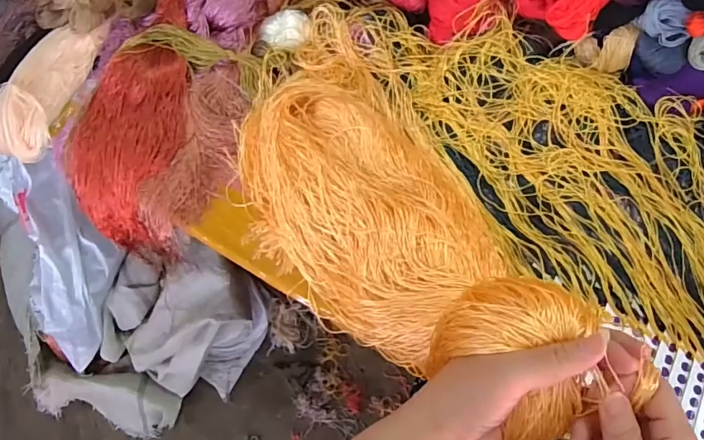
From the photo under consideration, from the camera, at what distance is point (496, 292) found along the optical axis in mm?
284

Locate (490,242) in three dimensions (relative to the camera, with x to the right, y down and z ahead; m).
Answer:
(0.131, 0.022, 0.472)

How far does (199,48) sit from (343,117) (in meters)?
0.208

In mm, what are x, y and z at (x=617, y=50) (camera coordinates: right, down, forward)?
(262, -186, 459)

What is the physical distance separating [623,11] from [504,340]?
0.382 m

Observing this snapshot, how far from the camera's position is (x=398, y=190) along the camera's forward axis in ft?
1.589

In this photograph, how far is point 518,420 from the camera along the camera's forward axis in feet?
0.890

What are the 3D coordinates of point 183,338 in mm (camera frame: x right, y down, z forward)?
(-307, 194, 851)

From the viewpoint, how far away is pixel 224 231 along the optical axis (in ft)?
1.710

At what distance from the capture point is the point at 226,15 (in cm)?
56.1

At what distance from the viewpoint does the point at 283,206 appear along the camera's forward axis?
19.39 inches

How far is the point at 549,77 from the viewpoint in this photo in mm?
487

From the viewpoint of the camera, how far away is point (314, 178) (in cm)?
48.4

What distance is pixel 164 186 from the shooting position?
21.40 inches
